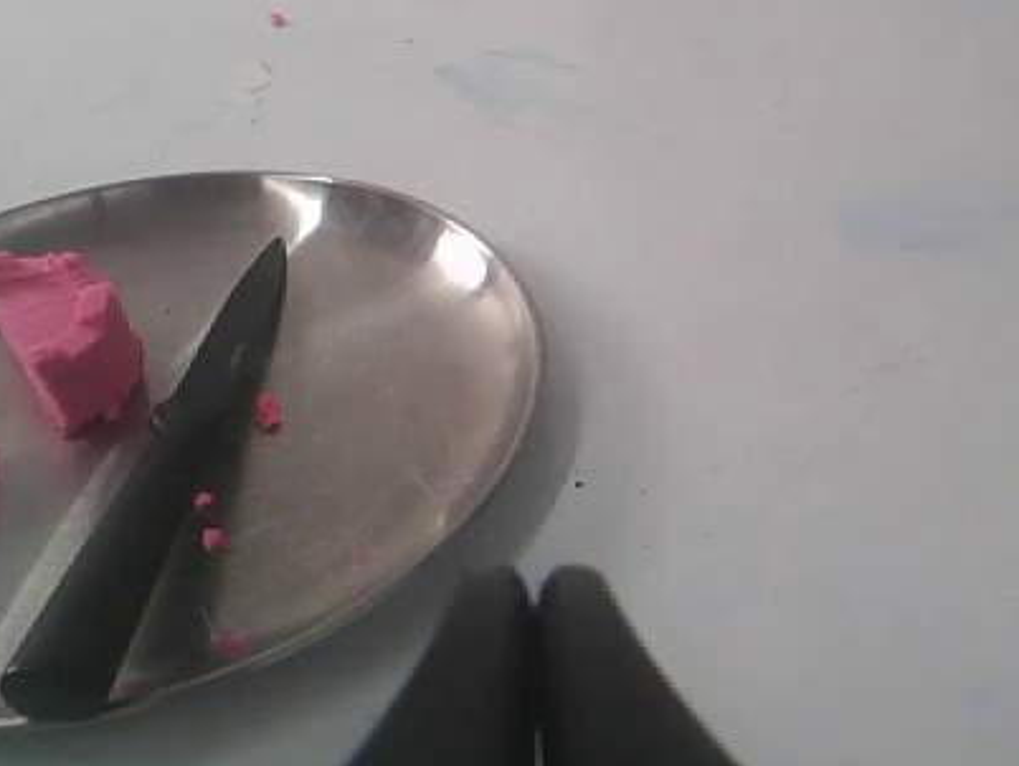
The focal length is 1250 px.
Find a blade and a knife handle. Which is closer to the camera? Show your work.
Blade: at (237, 351), depth ~ 42.0 cm
Knife handle: at (62, 673), depth ~ 29.3 cm
Comparison: 29.3 < 42.0
Closer to the camera: knife handle
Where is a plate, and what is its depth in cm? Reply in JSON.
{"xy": [404, 376], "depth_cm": 41.7}
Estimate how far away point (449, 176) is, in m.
0.55
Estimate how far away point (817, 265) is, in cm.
47.0
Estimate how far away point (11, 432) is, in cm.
40.5
